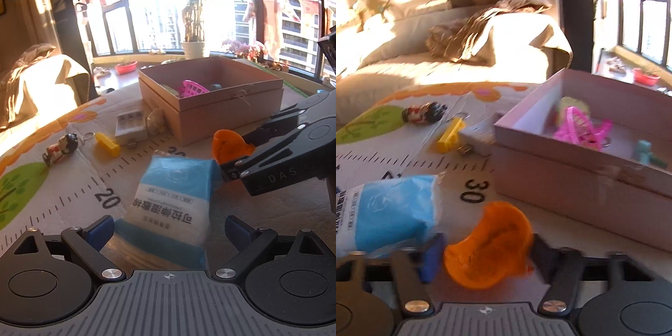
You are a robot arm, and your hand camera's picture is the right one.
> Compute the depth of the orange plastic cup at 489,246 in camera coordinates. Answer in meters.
Approx. 0.127 meters
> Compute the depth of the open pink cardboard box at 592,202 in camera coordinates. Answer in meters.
Approx. 0.165 meters
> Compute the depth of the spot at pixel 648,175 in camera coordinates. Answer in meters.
Approx. 0.129 meters
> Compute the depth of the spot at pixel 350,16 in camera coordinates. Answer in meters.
Approx. 1.241 meters
